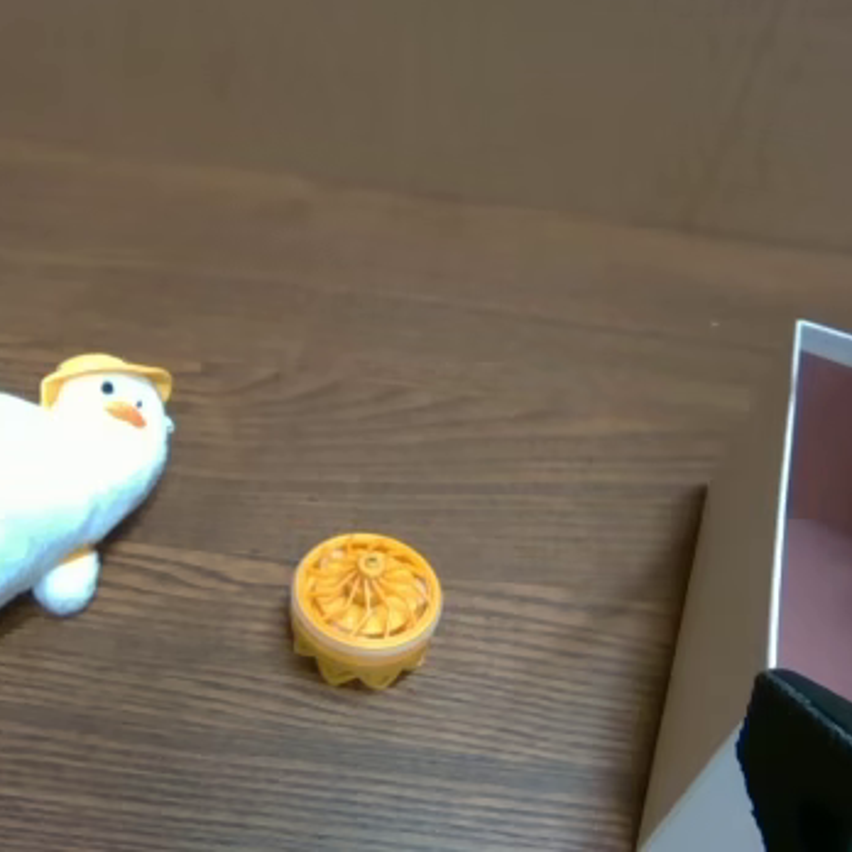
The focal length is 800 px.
Which border of the frame, left or right, lies furthest from the box at column 850, row 593?
Answer:
Left
Which half of the frame is the worse place to drop a tool that must not touch the part of the box at column 850, row 593, left or right?
Answer:
Right
